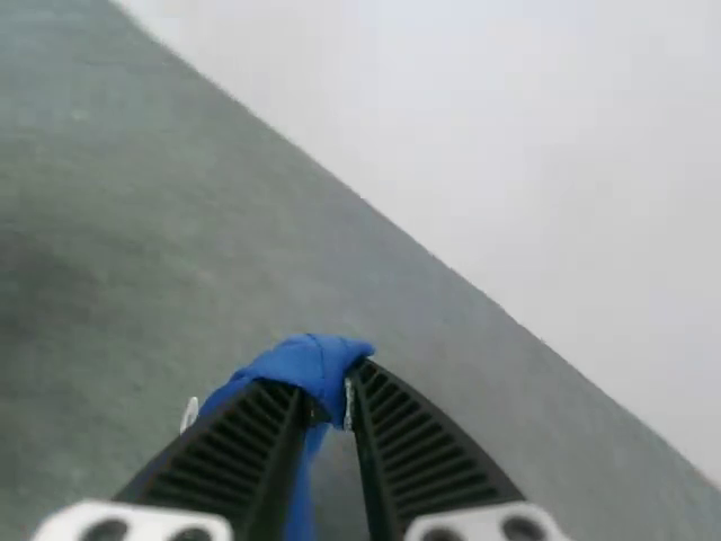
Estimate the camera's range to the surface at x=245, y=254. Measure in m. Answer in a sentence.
The camera is 0.399 m from the surface at x=245, y=254.
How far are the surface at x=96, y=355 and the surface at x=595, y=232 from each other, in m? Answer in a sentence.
That's roughly 0.381 m.
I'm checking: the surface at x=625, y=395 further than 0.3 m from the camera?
Yes
